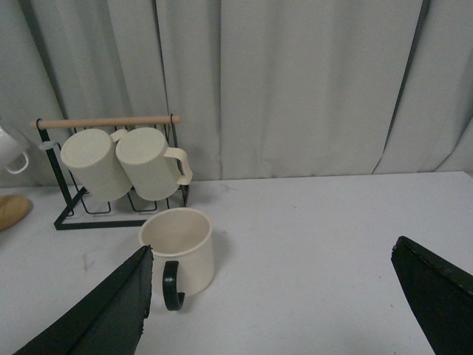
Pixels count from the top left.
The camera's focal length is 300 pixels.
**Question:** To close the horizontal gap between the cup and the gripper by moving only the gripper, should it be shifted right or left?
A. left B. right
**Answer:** A.

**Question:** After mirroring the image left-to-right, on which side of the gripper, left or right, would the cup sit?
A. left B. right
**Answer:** B.

